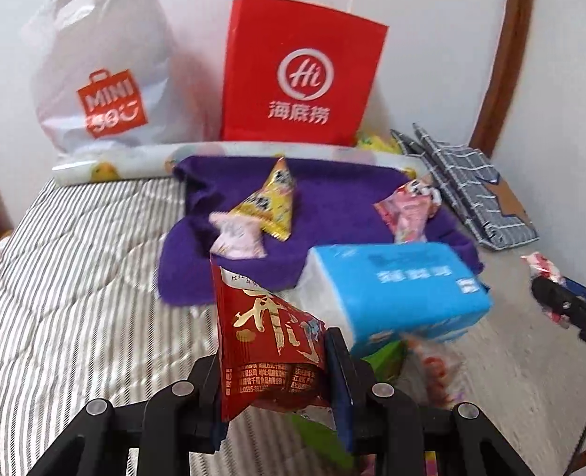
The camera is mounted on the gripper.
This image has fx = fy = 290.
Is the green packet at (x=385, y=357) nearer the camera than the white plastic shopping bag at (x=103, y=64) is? Yes
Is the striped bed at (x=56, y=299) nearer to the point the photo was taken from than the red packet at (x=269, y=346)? No
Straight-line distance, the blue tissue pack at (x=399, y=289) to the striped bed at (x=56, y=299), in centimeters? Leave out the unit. 28.8
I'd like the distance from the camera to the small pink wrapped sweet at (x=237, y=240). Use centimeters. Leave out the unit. 25.8
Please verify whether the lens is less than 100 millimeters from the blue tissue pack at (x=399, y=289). No
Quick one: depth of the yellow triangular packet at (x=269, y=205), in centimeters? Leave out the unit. 30.4
